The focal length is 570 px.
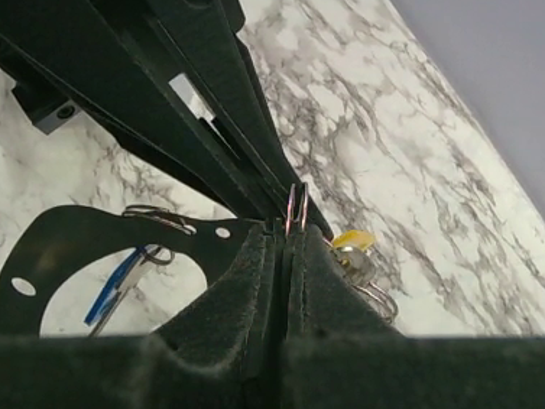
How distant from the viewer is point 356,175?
1.979ft

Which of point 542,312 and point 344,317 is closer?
point 344,317

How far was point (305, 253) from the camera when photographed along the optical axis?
0.388ft

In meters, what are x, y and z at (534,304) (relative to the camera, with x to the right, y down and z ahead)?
(0.289, 0.110, 0.611)

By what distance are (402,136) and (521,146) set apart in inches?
7.31

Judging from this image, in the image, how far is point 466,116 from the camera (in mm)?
777

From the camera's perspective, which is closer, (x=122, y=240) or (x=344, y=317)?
(x=344, y=317)

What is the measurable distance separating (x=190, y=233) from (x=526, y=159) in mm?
680

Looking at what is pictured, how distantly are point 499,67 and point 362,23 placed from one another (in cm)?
20.3

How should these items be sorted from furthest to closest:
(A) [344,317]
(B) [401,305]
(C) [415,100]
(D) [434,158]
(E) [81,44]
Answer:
(C) [415,100] → (D) [434,158] → (B) [401,305] → (E) [81,44] → (A) [344,317]

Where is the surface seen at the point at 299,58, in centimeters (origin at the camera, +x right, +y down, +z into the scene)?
(3.4, -17.8, 67.8)

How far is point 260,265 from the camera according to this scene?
11.2 cm

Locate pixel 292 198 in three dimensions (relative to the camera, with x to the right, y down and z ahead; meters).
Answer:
(0.006, -0.002, 0.155)

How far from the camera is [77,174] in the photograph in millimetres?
460

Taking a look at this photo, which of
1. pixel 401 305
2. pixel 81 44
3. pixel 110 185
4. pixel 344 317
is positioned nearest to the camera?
pixel 344 317

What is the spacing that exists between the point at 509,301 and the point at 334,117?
0.277m

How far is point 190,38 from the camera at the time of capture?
135mm

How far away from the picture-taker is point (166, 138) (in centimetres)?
14.2

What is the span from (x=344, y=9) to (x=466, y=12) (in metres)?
0.176

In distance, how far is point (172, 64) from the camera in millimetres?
141

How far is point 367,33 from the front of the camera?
78.8 centimetres

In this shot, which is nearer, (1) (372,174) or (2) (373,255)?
(2) (373,255)

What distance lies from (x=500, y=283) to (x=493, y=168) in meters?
0.188
